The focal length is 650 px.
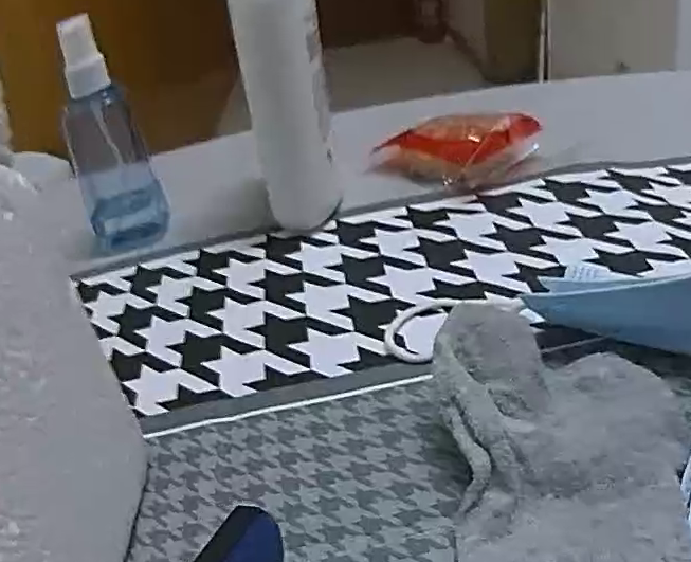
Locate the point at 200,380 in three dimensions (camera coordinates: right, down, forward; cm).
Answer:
(-5.7, 3.7, 24.6)

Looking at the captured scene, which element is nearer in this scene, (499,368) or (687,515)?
(687,515)

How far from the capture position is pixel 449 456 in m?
0.193

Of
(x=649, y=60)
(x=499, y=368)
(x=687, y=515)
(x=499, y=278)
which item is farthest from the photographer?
(x=649, y=60)

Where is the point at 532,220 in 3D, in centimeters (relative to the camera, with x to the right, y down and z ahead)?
(8.7, -2.9, 29.7)

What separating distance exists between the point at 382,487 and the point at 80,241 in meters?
0.266

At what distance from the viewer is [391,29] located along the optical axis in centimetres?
366.1

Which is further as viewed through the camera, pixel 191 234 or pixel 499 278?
pixel 191 234

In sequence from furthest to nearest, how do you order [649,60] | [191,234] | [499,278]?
1. [649,60]
2. [191,234]
3. [499,278]

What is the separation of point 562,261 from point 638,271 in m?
0.033

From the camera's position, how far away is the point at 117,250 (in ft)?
1.153

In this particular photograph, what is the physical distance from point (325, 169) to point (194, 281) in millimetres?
82

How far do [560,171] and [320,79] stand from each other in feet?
0.445

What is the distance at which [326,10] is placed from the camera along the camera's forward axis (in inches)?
141.18

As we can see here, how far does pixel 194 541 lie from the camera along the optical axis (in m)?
0.184

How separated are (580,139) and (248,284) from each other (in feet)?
0.696

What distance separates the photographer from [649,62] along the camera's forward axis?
4.267ft

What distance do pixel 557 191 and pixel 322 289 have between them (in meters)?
0.130

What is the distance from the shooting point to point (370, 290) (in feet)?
0.898

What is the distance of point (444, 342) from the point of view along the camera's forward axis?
0.187 m

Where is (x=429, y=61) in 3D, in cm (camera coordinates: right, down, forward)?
(38.2, -111.5, 317.5)

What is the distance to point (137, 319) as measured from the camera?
292 millimetres

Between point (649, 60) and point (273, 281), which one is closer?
point (273, 281)
